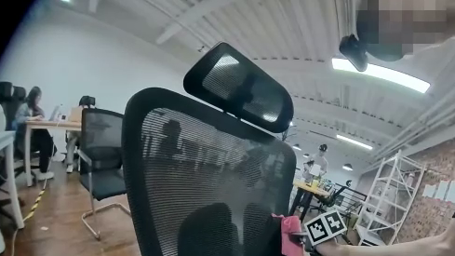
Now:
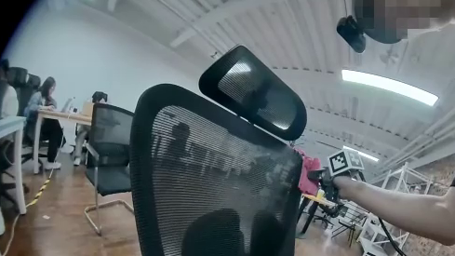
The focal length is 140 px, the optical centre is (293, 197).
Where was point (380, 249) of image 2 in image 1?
[376, 236]
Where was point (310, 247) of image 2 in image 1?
hidden
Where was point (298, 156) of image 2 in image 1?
[289, 148]
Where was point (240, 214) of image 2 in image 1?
[235, 207]
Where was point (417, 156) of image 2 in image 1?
[410, 144]
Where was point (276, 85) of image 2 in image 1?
[261, 78]
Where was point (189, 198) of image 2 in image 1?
[182, 196]
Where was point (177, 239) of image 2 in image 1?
[174, 236]
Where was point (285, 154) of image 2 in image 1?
[276, 146]
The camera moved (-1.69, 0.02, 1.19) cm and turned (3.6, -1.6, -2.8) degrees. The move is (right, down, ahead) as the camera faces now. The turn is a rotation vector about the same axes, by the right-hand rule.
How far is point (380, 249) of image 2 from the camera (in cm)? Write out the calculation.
In image 1: (376, 236)
Lens distortion: too large to triangulate
Depth by eye ≈ 246.2 cm
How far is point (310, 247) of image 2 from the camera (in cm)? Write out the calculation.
In image 1: hidden, so can't triangulate
Depth by eye ≈ 210.2 cm
